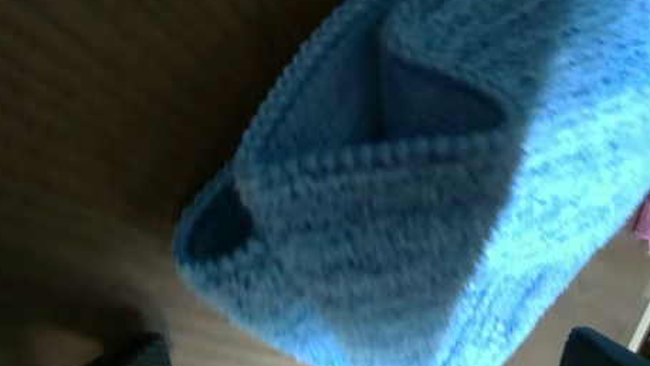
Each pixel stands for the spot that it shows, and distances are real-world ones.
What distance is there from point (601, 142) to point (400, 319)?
68mm

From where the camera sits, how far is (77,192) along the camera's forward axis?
78mm

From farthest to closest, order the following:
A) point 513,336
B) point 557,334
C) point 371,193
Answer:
point 557,334 → point 513,336 → point 371,193

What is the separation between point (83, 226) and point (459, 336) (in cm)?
10.8

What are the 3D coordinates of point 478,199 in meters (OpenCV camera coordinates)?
(0.027, 0.003, 0.078)

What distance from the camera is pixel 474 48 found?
8.2cm

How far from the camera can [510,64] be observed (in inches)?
3.26

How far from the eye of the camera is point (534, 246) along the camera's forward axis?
0.442 feet

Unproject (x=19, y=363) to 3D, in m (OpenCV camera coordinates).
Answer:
(-0.052, 0.031, 0.082)

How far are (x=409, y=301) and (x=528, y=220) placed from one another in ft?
0.179

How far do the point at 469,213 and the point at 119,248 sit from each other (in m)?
0.064

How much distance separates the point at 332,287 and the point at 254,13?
0.176 ft

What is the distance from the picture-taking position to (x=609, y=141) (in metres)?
0.111

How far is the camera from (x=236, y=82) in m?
0.091

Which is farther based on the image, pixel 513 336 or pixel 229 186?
pixel 513 336

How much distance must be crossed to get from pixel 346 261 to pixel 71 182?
48mm

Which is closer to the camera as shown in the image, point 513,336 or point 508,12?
point 508,12

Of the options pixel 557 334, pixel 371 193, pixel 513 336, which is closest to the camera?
pixel 371 193

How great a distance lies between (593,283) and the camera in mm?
409

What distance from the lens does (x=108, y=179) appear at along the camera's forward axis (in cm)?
8.1

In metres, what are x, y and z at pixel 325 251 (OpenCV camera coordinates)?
(0.000, 0.012, 0.082)

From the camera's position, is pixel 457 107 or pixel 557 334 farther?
pixel 557 334

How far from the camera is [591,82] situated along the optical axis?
3.74 inches
